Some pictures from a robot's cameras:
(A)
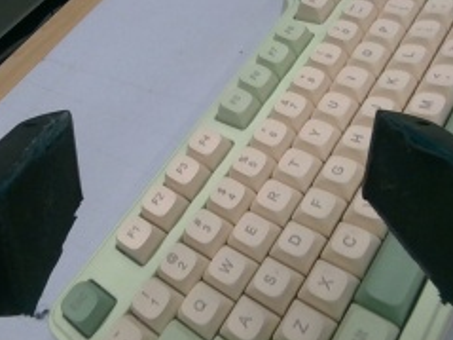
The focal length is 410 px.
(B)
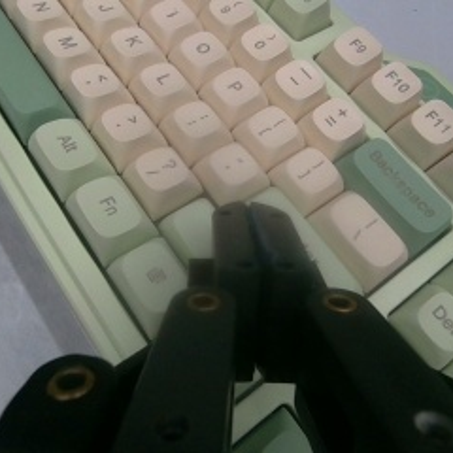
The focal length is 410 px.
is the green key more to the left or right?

Right

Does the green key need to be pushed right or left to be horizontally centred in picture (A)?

Right

